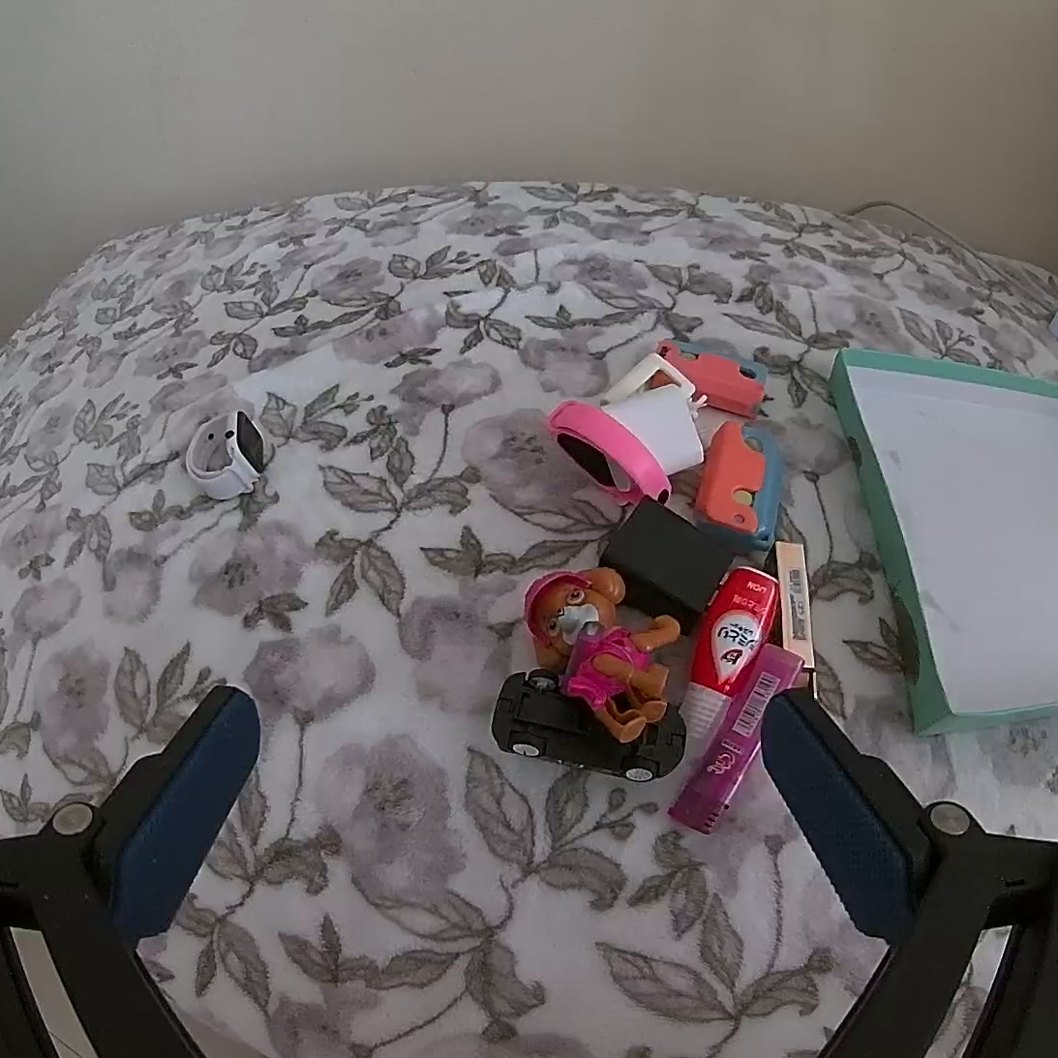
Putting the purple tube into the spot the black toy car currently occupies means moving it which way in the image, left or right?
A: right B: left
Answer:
B
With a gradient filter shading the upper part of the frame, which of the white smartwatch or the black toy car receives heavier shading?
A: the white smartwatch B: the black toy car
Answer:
A
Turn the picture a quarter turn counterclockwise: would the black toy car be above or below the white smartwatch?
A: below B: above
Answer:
B
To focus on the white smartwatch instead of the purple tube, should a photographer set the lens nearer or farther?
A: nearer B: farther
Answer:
B
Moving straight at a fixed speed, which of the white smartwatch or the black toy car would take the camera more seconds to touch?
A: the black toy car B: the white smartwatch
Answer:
B
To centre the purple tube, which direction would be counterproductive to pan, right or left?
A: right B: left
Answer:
B
